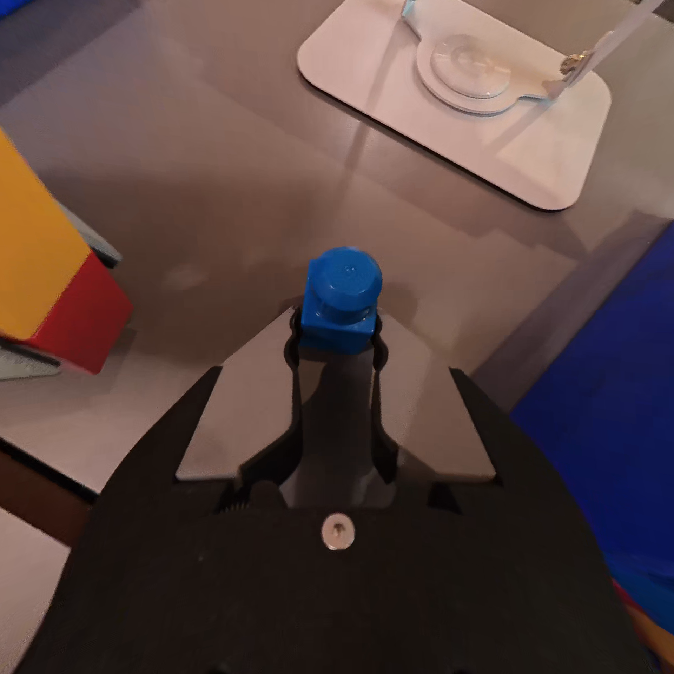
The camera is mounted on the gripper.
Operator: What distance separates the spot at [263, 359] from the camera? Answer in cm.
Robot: I'd estimate 9.7 centimetres.
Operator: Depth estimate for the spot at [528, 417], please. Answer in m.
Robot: Estimated at 0.140 metres.
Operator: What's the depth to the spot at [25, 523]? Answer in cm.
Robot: The spot at [25, 523] sits about 11.7 centimetres away.
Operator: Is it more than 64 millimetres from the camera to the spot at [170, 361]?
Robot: Yes
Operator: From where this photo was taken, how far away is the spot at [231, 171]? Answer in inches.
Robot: 6.9 inches, roughly.
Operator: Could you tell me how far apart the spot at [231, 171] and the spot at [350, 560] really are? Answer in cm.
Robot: About 20.1 centimetres.
